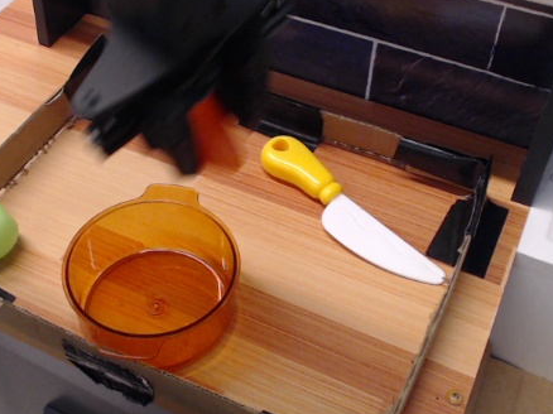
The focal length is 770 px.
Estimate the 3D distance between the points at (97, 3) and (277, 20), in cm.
7.5
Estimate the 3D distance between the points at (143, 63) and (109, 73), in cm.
1.3
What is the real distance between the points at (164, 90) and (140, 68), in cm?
2.0
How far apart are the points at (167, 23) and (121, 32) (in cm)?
3.5
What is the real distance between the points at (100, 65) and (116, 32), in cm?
1.7
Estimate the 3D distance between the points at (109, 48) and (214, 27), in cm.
4.0
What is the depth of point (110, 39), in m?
0.285
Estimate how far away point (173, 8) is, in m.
0.254
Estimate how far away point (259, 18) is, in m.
0.311
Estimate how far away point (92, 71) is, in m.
0.277
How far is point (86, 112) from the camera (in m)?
0.266
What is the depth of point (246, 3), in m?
0.291
